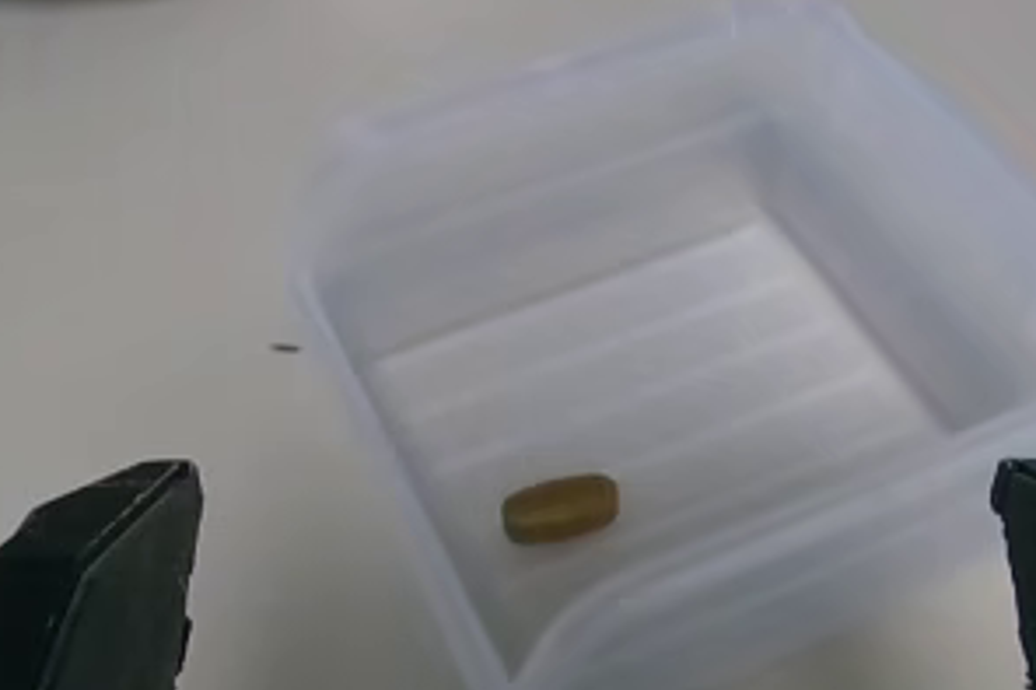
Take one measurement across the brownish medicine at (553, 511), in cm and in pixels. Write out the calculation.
Physical span ≈ 1.8 cm
Edges: (501, 522), (617, 499)
Span in the image = √((617 - 501)² + (522 - 499)²) = 118 px
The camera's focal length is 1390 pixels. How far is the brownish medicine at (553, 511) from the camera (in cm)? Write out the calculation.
Distance from the camera = focal length · physical span / span in the image = 1390 · 1.8 / 118 = 21.2 cm
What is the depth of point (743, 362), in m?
0.234
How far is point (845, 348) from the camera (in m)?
0.235
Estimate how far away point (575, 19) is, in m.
0.299
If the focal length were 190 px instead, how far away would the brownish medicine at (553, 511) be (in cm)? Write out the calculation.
Distance from the camera = focal length · physical span / span in the image = 190 · 1.8 / 118 = 2.9 cm
